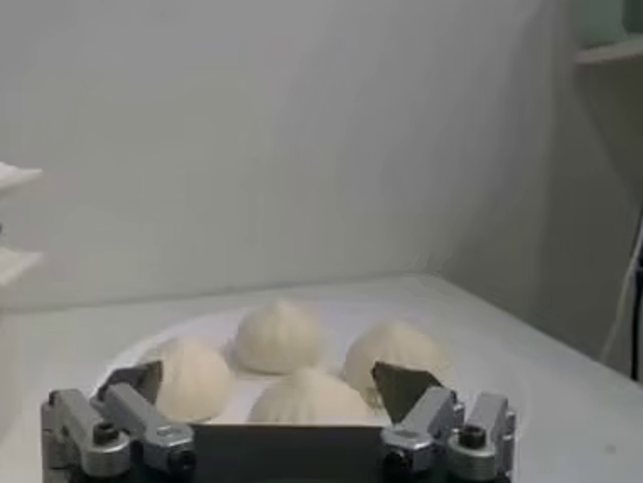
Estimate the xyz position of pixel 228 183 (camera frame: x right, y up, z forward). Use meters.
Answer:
(-0.116, 0.072, 0.678)

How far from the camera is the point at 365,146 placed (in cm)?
72.2

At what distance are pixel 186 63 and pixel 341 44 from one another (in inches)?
7.49

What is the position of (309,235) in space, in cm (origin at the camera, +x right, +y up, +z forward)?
(-1.8, 0.8, 73.1)

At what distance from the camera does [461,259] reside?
2.656 feet

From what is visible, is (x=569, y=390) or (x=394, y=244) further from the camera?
(x=394, y=244)

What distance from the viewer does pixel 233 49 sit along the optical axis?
2.096 feet

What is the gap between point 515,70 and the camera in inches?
30.05

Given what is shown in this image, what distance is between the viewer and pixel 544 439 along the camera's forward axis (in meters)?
0.420

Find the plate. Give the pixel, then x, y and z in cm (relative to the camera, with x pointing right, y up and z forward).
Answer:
(232, 404), at (-7.3, -13.1, 44.0)

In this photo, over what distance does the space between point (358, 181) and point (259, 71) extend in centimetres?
19.0

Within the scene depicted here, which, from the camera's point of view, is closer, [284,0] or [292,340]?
[292,340]

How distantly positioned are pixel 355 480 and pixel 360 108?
0.610 metres

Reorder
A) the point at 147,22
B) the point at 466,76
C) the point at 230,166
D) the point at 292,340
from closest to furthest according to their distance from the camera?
the point at 292,340 < the point at 147,22 < the point at 230,166 < the point at 466,76

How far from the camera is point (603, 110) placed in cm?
82.1

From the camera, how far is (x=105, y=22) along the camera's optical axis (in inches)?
23.05

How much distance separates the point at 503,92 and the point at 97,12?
0.521 meters

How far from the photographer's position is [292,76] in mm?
669
